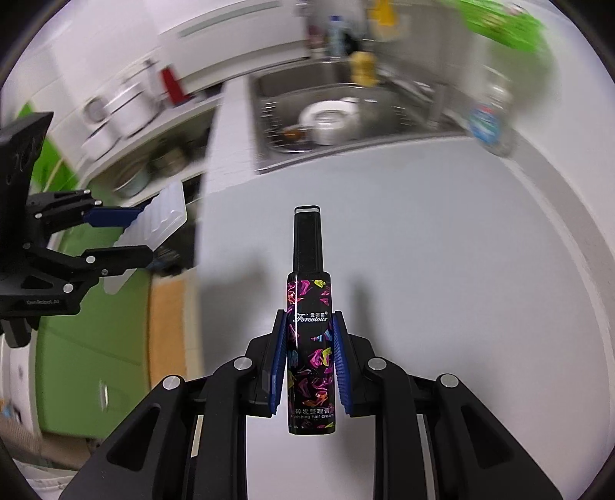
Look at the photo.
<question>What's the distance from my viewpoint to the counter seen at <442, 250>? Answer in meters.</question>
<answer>0.222 m</answer>
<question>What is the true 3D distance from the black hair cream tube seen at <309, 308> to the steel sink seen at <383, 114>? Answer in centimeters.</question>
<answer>40.5 cm</answer>
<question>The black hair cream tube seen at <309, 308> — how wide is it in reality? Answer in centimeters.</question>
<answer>2.2 cm</answer>
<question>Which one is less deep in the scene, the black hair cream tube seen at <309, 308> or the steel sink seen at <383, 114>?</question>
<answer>the black hair cream tube</answer>
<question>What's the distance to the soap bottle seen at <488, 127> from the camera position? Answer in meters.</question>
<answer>0.264 m</answer>
